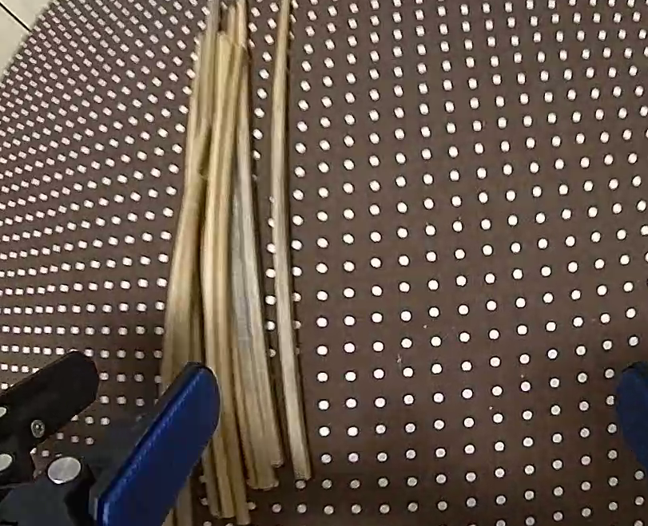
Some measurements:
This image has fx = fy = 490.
Question: Find the depth of the spot at <571, 260>.
A. 9.7 centimeters
B. 5.0 centimeters
C. 2.6 centimeters
D. 18.8 centimeters
Answer: D. 18.8 centimeters

Question: The spot at <464, 327> nearer to the lens than the spot at <101, 134>?
A. No
B. Yes
Answer: B. Yes

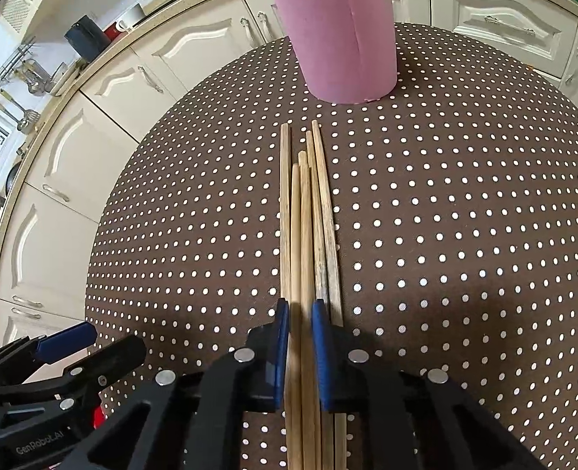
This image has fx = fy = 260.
Question: Find the depth of the spot at <424, 253>.
A. 21.5 centimeters
B. 12.4 centimeters
C. 37.1 centimeters
Answer: B. 12.4 centimeters

Question: The spot at <448, 237> nearer to the lens than the spot at <295, 226>?
A. No
B. Yes
Answer: B. Yes

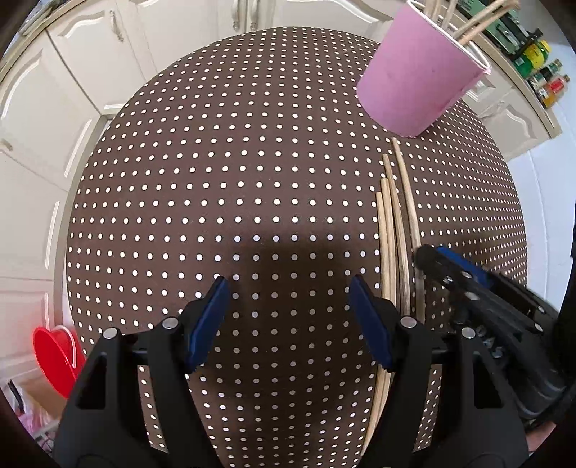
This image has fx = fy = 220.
Question: Find the depth of the spot at <271, 215>.
A. 31.0 centimeters
B. 14.2 centimeters
Answer: B. 14.2 centimeters

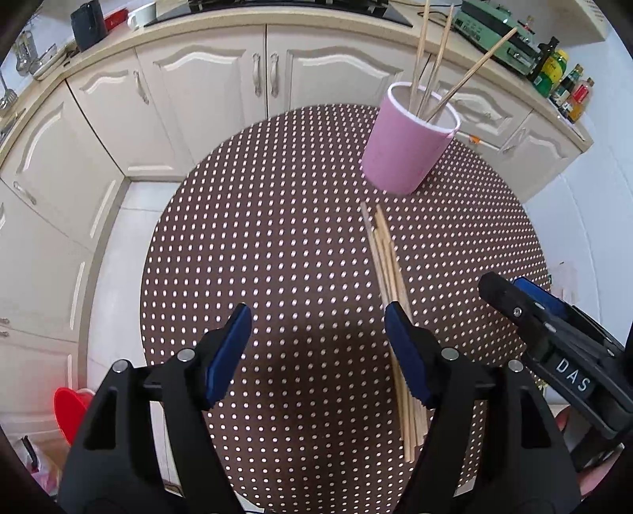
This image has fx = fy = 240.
Question: Find the depth of the spot at <260, 410>.
A. 57.4 centimeters
B. 38.7 centimeters
C. 26.1 centimeters
D. 17.6 centimeters
Answer: D. 17.6 centimeters

